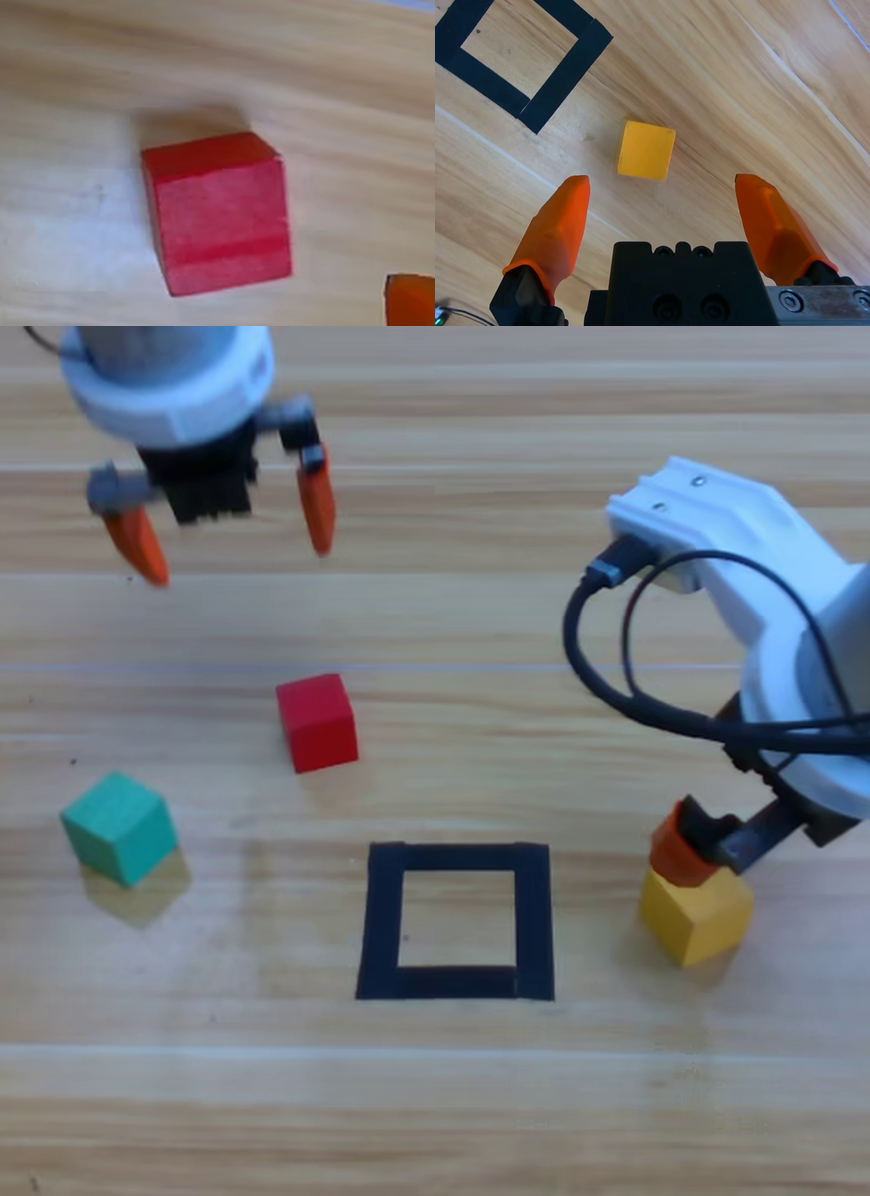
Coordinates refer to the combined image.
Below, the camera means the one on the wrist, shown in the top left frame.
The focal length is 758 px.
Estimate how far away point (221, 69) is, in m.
0.254
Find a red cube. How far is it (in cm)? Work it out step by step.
Position in the image: (217, 214)
Opposite edges: (207, 140), (235, 286)
Size in the image = sqrt((235 - 207)**2 + (286 - 140)**2) = 149 px
Physical size ~ 5.0 cm
Distance from the camera = focal length * physical size / size in the image = 758 * 5.0 / 149 = 25.4 cm
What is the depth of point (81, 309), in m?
0.282
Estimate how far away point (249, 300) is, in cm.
28.7
